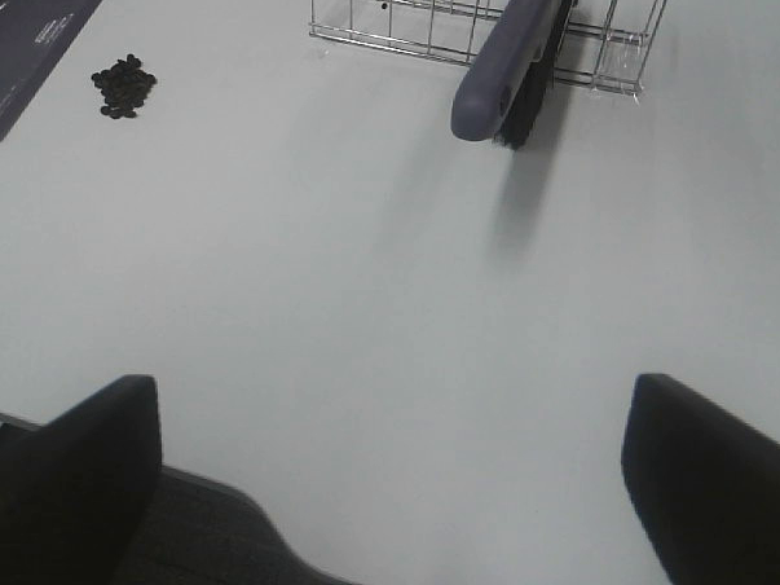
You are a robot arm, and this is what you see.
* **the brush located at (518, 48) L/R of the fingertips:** right
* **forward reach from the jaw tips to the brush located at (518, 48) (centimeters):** 28.3
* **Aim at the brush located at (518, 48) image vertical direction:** up
